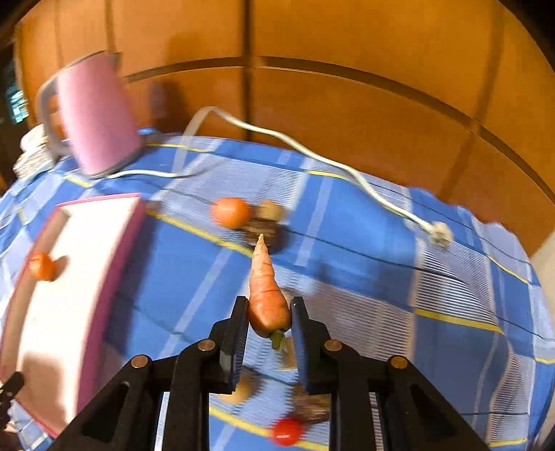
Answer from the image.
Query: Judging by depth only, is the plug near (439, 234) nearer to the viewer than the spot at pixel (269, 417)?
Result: no
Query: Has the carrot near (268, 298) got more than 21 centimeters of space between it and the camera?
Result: no
